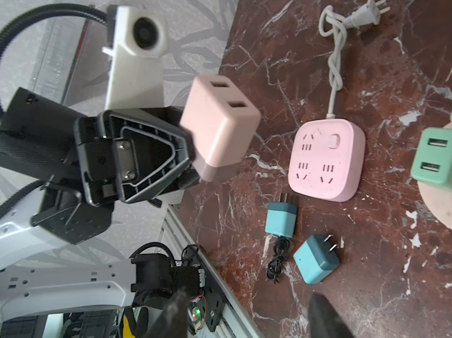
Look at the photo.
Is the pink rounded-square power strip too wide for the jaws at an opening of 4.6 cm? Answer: Yes
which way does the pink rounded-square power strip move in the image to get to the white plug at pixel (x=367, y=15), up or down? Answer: Up
